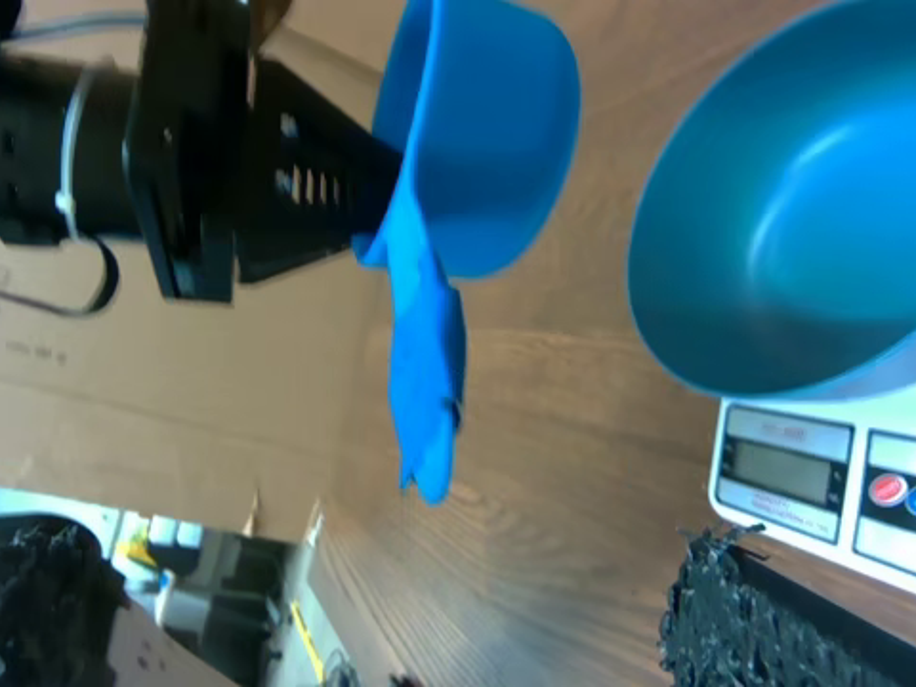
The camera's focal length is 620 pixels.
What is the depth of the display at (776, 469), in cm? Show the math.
Real size ≈ 4.4 cm
Edge pixels: (735, 458), (827, 484)
Size in the image = √((827 − 735)² + (484 − 458)²) = 96 px
Depth = focal length × real size / size in the image = 620 × 4.4 / 96 = 28.4 cm
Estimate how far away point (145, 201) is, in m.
0.172
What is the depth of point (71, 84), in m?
0.184
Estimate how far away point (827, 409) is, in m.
0.289
